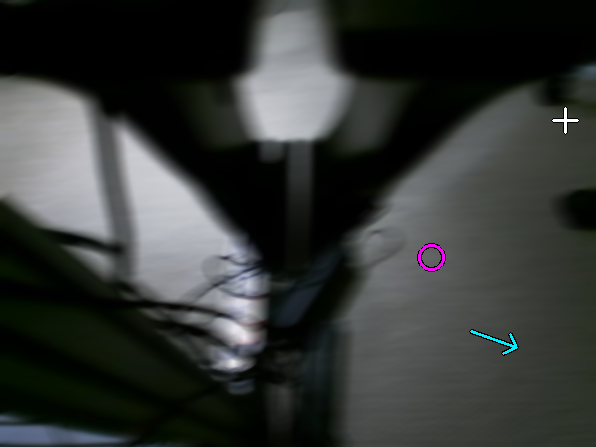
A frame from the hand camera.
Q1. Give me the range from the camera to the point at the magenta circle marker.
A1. Around 62.7 cm

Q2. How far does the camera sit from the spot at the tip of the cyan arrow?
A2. Around 52.9 cm

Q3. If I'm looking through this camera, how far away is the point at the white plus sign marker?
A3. Around 83.3 cm

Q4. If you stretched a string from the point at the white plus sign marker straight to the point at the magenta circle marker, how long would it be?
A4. Around 55.3 cm

